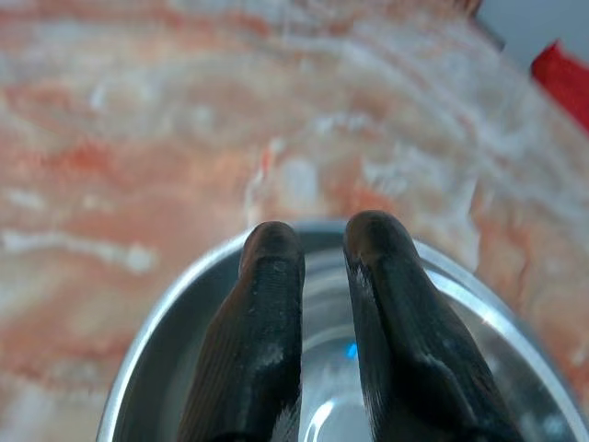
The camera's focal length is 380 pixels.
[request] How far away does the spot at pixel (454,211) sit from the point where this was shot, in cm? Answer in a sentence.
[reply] Along the camera's viewing axis, the spot at pixel (454,211) is 27.5 cm out.
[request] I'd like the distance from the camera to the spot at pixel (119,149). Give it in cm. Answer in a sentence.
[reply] The camera is separated from the spot at pixel (119,149) by 23.1 cm.
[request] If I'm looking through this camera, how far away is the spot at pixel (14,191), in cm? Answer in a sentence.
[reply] Looking through the camera, the spot at pixel (14,191) is about 19.4 cm away.
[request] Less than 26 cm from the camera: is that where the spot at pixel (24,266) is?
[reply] Yes.
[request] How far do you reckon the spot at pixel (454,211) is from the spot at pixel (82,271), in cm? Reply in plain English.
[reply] Straight-line distance, the spot at pixel (454,211) to the spot at pixel (82,271): 24.2 cm.
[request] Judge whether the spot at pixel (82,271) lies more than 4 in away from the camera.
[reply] Yes.
